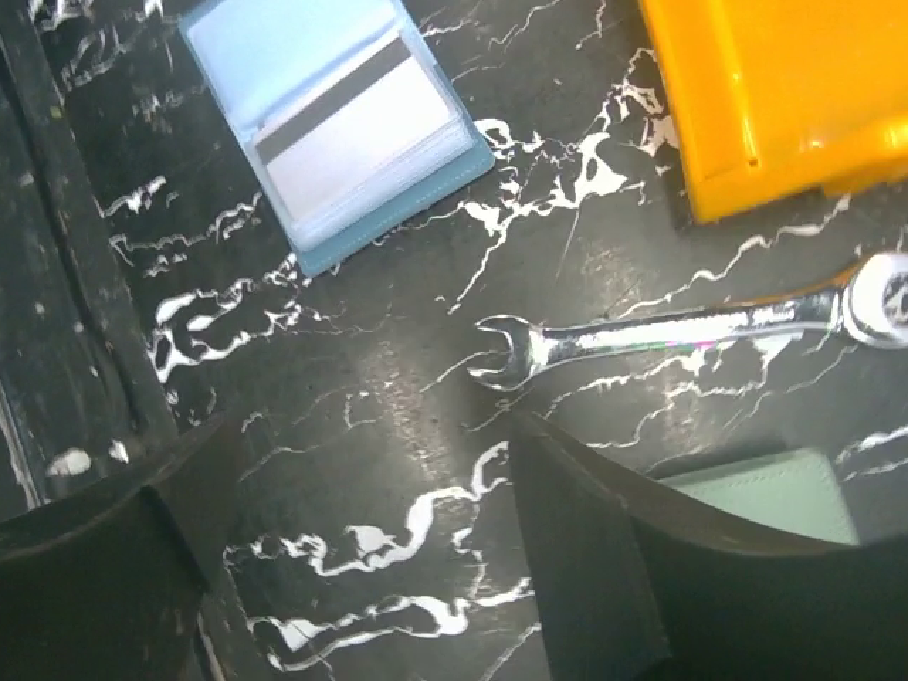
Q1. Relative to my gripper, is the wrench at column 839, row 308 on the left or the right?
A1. right

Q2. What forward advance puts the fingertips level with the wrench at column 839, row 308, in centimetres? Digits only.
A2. 8.2

